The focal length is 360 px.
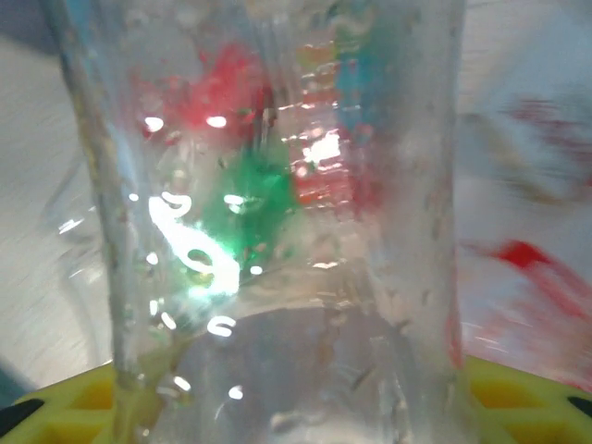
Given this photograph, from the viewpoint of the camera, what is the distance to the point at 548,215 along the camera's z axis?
16.7 cm

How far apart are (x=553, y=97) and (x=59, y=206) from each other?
37.0cm

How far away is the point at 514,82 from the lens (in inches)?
6.60

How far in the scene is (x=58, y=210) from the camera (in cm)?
32.5

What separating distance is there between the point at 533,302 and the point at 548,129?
77 millimetres

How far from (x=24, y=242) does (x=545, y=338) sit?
0.537 m

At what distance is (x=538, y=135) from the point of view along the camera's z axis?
15.5 centimetres

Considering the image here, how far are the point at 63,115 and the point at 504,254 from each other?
502 mm

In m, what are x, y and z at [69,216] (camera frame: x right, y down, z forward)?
(-0.205, -0.008, 0.324)

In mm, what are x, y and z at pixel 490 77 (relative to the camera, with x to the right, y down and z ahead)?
(124, -95, 229)

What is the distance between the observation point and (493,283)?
17.2 cm

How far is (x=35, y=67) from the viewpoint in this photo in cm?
49.5

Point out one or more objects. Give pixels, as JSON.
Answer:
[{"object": "clear bottle wall", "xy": [277, 231]}]

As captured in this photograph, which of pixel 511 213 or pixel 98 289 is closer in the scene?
pixel 511 213

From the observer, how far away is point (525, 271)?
0.550ft

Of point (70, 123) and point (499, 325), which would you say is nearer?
point (499, 325)

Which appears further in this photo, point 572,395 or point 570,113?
point 570,113

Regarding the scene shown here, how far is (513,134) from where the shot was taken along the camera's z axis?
6.28 inches
